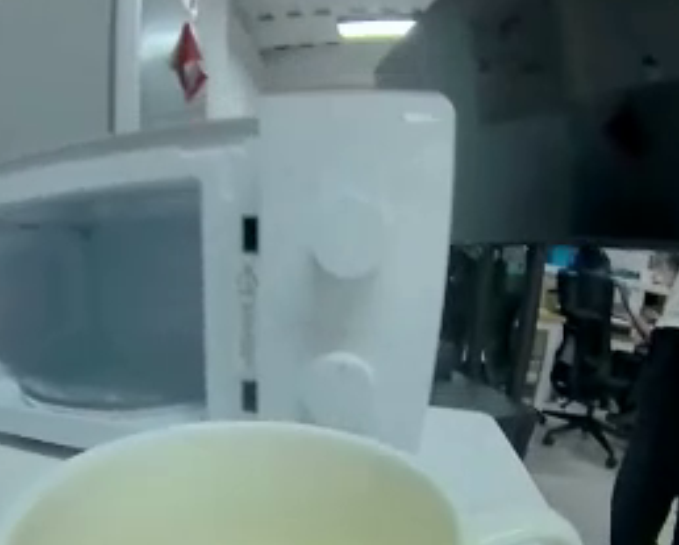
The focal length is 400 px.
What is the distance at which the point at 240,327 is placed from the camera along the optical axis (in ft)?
0.809

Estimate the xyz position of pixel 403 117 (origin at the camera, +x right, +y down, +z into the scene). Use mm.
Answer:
(33, -77, 205)

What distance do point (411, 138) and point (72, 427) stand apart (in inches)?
12.79

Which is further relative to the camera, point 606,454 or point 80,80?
point 606,454

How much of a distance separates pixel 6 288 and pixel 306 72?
3607 millimetres

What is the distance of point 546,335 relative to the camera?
6.736 feet

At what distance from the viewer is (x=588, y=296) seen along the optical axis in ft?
6.904

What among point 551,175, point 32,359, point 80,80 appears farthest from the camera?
point 551,175

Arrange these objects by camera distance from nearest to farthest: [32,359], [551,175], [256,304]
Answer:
[256,304] < [32,359] < [551,175]

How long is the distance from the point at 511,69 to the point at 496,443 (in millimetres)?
788

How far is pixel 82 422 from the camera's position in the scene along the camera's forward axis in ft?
0.872

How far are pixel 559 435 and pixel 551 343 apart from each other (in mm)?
753

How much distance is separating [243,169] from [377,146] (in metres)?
0.084

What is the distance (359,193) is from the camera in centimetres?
21.0

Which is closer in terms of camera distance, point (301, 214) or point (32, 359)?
point (301, 214)

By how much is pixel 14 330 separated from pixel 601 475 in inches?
99.26

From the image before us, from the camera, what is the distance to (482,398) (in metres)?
0.989

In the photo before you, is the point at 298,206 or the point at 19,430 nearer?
the point at 298,206

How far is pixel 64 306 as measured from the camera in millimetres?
433

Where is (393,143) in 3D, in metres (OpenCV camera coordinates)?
(0.027, -0.064, 0.206)

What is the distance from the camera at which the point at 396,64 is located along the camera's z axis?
1.408 m

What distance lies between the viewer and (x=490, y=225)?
959 millimetres

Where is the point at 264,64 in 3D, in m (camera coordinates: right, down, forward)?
(-0.584, -1.853, 3.498)
